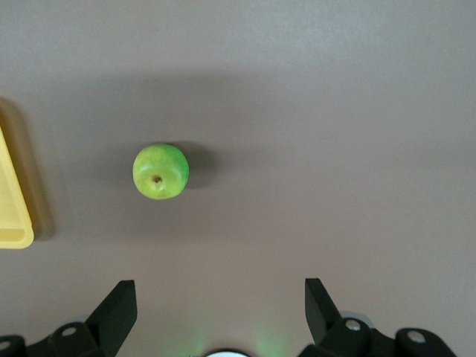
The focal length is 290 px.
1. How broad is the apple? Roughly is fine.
roughly 80 mm
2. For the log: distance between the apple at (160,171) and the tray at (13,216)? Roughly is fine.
roughly 333 mm
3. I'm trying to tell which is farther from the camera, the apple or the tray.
the tray
